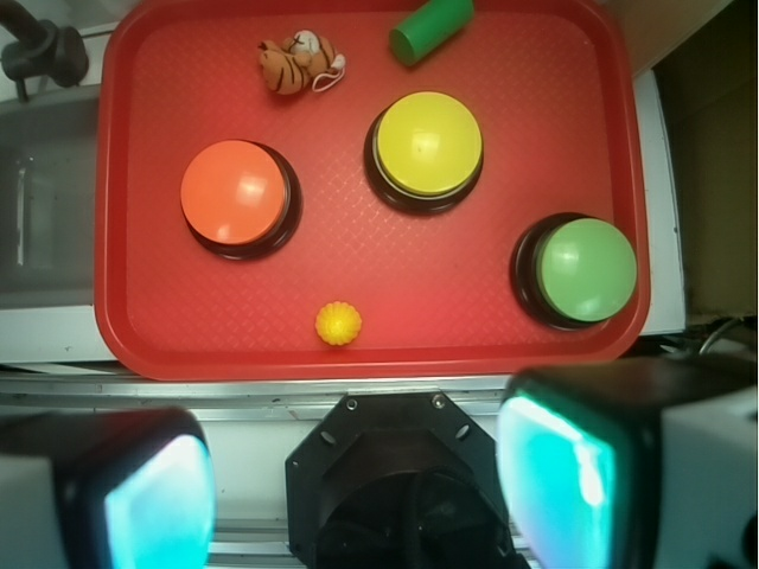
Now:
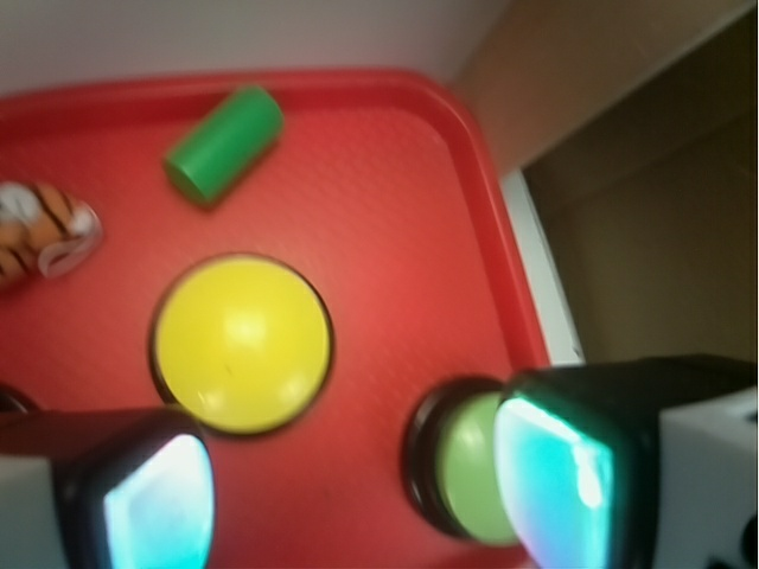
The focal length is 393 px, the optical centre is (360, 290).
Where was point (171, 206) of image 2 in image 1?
[389, 64]
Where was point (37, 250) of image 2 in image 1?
[311, 74]
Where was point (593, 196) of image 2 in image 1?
[710, 104]
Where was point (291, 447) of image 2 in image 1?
[437, 231]
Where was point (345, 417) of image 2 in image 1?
[477, 222]
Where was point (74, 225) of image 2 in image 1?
[333, 64]
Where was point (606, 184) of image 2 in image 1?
[721, 94]
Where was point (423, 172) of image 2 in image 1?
[571, 65]
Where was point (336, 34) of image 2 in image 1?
out of view
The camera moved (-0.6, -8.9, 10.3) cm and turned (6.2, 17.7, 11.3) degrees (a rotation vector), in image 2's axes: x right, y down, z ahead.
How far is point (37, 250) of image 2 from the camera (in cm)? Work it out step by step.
In image 1: (311, 74)
Lens distortion: too large to triangulate
Depth by eye ≈ 15.3 cm
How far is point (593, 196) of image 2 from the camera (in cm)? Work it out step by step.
In image 1: (710, 104)
Lens distortion: too large to triangulate
Depth by eye ≈ 24.2 cm
